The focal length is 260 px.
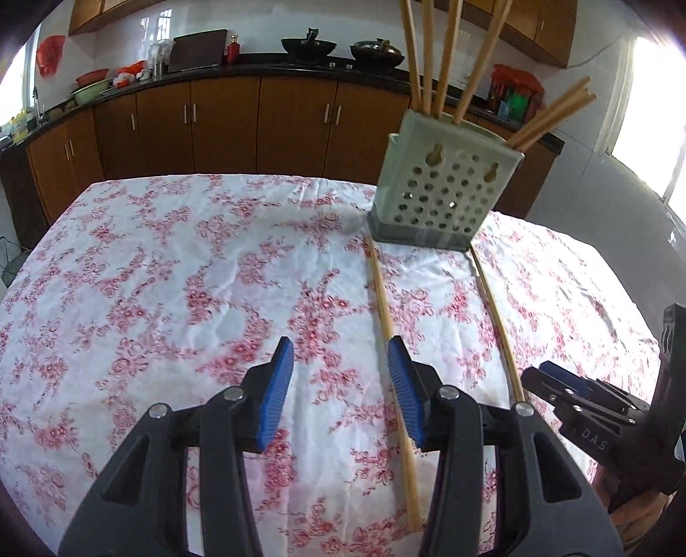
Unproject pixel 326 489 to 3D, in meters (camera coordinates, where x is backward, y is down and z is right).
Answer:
(-0.116, 0.120, -0.008)

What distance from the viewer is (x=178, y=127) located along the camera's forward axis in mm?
1044

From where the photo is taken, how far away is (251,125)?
112.7 centimetres

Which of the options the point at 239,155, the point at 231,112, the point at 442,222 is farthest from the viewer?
the point at 239,155

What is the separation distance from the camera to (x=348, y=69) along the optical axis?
108.1 centimetres

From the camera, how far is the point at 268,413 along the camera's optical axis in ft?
0.248

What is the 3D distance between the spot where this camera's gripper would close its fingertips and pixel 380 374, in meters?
0.061

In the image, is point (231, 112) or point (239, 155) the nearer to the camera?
point (231, 112)

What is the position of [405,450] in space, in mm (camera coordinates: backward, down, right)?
(-137, 108, 40)

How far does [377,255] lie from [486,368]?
0.497 ft

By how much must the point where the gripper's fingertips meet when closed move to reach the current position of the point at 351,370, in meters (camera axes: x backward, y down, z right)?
(-0.044, 0.028, 0.007)

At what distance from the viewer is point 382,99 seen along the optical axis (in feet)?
3.549

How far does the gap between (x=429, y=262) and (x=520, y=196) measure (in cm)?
179.4

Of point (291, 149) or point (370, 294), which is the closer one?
point (370, 294)

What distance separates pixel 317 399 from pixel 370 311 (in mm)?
86

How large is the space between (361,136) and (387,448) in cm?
138.7

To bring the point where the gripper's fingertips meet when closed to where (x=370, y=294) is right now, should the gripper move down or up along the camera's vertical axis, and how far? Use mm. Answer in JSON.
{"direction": "up", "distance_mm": 22}

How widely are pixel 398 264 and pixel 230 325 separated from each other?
0.548 feet

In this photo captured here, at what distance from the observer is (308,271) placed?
0.232 meters

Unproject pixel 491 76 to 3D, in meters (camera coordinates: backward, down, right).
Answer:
(-1.288, -1.523, 1.124)

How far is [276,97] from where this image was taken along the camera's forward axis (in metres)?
1.036

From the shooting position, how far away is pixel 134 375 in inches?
5.24

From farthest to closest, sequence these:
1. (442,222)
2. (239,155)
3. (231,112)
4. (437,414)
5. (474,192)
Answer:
(239,155)
(231,112)
(442,222)
(474,192)
(437,414)

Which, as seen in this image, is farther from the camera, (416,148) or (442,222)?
(442,222)

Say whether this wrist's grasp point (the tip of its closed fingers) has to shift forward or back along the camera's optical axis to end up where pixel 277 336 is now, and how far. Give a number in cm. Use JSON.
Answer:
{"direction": "forward", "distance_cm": 5.2}

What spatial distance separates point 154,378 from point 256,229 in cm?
17.6

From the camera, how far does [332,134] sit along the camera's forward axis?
121.6 centimetres
